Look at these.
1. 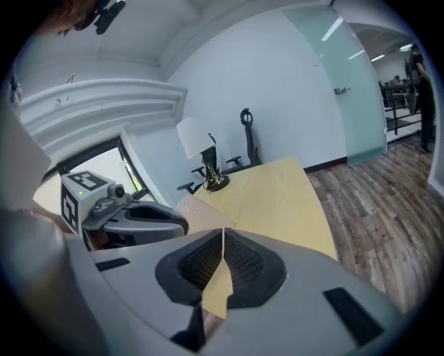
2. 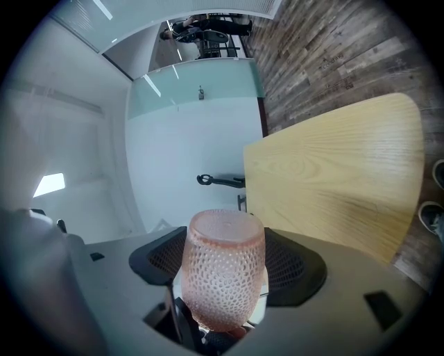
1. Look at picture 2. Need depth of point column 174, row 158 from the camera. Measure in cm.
Roughly 152.7 centimeters.
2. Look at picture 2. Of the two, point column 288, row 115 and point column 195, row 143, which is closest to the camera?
The nearer one is point column 288, row 115.
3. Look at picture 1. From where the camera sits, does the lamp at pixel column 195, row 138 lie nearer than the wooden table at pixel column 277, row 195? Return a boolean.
false
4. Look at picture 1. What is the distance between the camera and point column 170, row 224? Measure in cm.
The depth is 11.3 centimeters.
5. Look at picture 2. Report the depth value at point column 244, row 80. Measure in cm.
Roughly 130.9 centimeters.
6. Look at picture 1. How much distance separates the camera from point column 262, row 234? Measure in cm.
Somewhere near 21.4 centimeters.
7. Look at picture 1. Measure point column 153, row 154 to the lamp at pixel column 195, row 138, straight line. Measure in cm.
124.4 centimeters
